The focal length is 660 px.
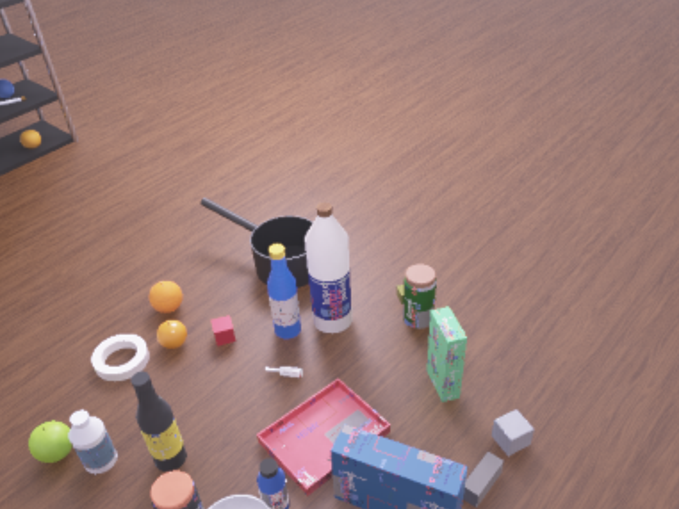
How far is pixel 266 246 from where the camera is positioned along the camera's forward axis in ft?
5.451

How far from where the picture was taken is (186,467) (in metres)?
1.205

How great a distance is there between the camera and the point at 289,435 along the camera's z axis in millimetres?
1245

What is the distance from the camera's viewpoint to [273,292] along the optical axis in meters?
1.362

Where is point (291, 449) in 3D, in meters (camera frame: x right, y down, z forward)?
(-0.090, 0.366, 1.220)

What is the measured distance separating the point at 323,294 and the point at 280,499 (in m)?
0.441

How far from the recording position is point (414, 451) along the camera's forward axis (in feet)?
3.409

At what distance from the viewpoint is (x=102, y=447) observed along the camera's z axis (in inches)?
46.21

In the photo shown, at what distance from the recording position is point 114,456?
1217mm

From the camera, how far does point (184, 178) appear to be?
1967 millimetres

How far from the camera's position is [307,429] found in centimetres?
125.2

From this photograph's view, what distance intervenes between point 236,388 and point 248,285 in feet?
1.037

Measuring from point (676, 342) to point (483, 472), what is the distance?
0.569 m

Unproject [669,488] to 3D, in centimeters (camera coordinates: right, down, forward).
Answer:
(57.7, 41.0, 112.3)

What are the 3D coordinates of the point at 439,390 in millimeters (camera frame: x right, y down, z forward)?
(198, 271, 1293)
